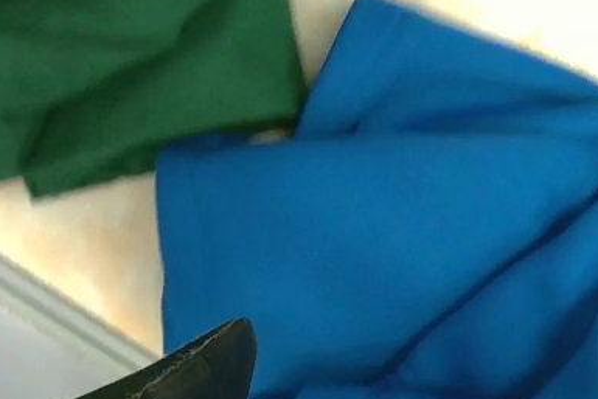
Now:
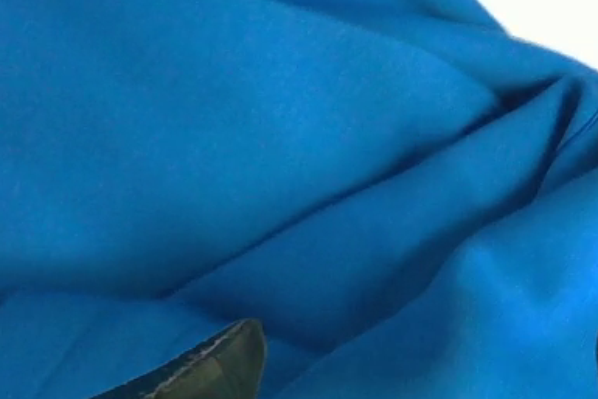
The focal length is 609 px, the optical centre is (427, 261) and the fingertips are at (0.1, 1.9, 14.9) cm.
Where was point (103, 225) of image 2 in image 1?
[349, 321]
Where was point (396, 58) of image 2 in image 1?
[528, 148]
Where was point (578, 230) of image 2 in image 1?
out of view
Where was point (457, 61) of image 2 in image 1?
[583, 134]
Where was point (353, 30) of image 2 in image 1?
[485, 138]
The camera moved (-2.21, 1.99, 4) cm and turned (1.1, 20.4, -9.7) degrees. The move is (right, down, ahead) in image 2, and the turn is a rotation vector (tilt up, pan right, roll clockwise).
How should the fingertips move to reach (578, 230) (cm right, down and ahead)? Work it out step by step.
Same point in image 1: out of view, so can't triangulate
Depth by eye ≈ 18.5 cm
Right of the camera = (x - centre x) × depth / focal length = (578 - 427) × 18.5 / 609 = 4.6 cm
Down from the camera = (y - centre y) × depth / focal length = (230 - 261) × 18.5 / 609 = -0.9 cm
From the fingertips = (right, down, depth) - fingertips = (4.6, -0.9, 18.5) - (0.1, 1.9, 14.9) = (4.5, -2.8, 3.6) cm
Would the fingertips close on that exact spot? no
